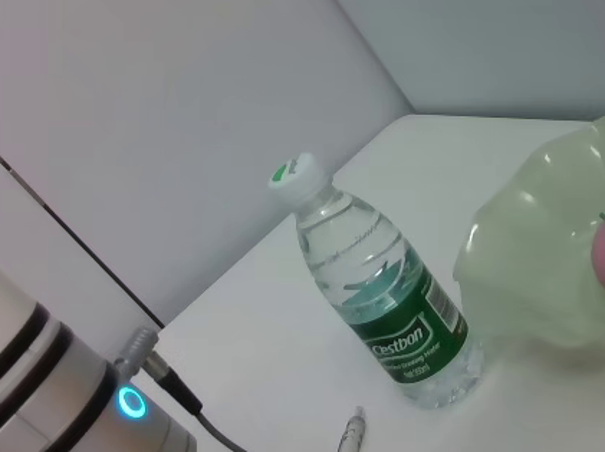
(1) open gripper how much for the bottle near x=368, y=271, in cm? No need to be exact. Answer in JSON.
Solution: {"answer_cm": 6}
